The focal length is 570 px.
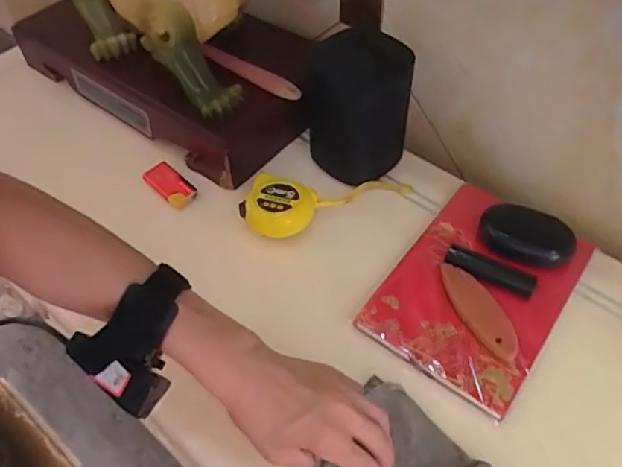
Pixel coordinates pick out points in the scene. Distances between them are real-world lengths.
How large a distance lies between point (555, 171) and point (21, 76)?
0.719m

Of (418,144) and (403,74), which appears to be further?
(418,144)

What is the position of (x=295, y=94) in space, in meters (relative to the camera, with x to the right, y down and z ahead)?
(-0.017, -0.156, 0.630)

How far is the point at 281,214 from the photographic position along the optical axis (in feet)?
1.881

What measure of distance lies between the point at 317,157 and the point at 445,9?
21.5cm

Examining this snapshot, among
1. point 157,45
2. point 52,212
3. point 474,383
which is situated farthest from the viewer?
point 157,45

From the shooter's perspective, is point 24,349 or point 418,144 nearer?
point 418,144

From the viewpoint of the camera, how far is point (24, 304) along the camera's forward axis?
42.81 inches

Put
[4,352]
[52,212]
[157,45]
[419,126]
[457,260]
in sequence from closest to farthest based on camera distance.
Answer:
[52,212] → [457,260] → [157,45] → [419,126] → [4,352]

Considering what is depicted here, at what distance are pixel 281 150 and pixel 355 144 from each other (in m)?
0.096

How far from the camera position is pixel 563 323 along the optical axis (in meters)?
0.514

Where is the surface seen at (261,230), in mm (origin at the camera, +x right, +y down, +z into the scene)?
(-50, -3, 582)

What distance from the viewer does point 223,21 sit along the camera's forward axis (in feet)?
2.106

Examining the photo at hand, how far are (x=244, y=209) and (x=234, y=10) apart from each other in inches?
9.12

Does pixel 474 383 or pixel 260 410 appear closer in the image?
pixel 260 410

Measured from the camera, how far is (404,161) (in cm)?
66.1

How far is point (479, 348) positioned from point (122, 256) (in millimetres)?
306

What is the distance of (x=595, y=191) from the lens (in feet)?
1.968

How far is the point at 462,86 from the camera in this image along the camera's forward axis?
63.3 centimetres

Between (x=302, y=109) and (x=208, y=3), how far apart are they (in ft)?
0.545

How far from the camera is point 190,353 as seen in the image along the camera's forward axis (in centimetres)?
38.1

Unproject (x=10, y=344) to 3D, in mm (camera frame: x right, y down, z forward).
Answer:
(-553, 203, 1069)

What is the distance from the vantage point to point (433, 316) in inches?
20.56
